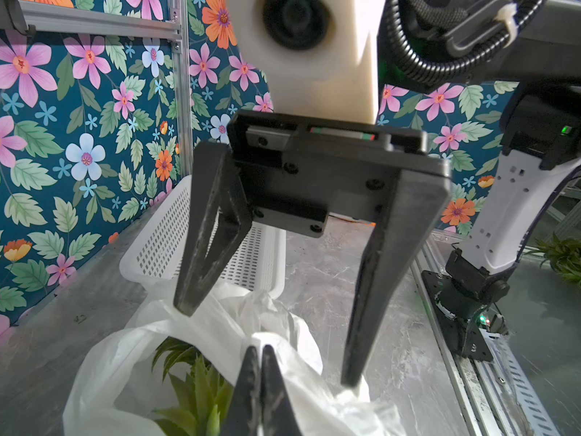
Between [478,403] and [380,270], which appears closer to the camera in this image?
[380,270]

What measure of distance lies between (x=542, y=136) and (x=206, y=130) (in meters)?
0.751

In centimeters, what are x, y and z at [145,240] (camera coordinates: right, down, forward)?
(-27.3, 3.9, 42.8)

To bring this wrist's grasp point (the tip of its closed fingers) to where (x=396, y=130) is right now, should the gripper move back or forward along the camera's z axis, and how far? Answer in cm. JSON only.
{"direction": "forward", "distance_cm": 1.8}

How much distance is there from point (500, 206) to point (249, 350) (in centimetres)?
44.8

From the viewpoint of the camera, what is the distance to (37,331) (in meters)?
0.356

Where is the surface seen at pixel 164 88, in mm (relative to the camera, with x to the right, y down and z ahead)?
(-345, -330, 629)

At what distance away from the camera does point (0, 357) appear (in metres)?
0.318

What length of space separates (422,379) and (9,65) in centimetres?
77.2

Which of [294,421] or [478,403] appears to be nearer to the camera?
[294,421]

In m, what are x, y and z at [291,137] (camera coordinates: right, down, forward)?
(0.000, -0.037, 0.119)

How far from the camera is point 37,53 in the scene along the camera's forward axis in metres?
0.325

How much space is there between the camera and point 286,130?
126 mm

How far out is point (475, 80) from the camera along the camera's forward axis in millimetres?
210

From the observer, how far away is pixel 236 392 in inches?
2.69

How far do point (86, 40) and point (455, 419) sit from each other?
2.762 feet

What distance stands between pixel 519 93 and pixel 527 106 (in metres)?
0.020

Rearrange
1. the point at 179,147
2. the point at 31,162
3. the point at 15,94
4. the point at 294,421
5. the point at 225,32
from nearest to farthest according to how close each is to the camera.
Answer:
the point at 294,421 → the point at 15,94 → the point at 31,162 → the point at 225,32 → the point at 179,147

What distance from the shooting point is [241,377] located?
0.243 feet

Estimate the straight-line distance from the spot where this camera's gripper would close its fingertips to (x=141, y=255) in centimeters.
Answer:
40.9

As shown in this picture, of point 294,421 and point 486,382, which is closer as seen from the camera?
point 294,421

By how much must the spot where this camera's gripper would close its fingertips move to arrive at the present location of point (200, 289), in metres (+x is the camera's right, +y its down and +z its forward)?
(-0.041, -0.013, 0.038)

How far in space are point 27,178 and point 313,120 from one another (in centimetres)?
48.4

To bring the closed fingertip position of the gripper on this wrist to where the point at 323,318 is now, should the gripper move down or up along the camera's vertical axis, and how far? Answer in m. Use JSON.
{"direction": "down", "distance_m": 0.136}

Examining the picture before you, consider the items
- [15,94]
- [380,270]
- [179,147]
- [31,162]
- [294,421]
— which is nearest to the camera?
[294,421]

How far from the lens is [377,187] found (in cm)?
11.4

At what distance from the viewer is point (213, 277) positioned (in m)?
0.141
